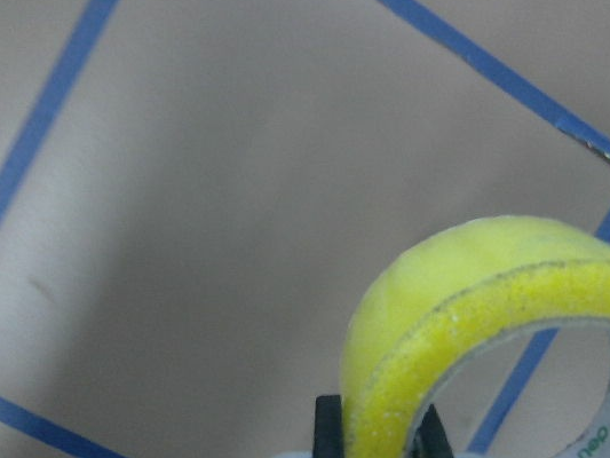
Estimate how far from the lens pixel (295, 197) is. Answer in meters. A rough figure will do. ~0.25 meters.
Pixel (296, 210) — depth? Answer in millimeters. ~255 millimeters.
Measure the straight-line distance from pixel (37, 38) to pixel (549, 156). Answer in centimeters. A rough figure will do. ~25 centimeters.
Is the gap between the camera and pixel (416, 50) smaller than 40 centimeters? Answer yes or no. Yes.
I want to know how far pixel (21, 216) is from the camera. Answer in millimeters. ~250 millimeters.
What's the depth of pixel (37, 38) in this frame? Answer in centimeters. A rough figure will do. ~24 centimeters.
